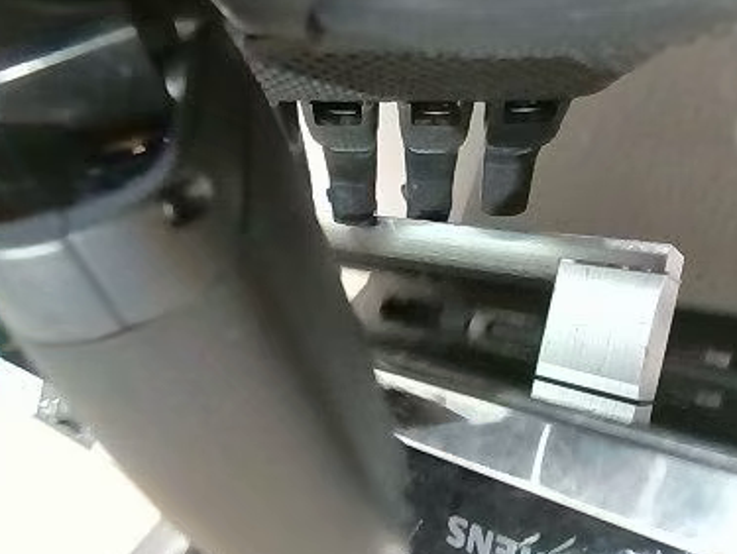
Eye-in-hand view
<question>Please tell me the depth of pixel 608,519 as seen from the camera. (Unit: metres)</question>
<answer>Estimated at 0.100 m.</answer>
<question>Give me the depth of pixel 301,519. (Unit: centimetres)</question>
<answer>Estimated at 7.2 cm.</answer>
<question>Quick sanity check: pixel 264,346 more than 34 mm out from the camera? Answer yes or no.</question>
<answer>yes</answer>
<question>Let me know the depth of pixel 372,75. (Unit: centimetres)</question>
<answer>Looks like 8.5 cm.</answer>
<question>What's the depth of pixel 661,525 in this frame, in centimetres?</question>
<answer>About 9.3 cm from the camera.</answer>
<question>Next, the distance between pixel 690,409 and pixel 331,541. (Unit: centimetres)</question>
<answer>Just about 7.0 cm.</answer>
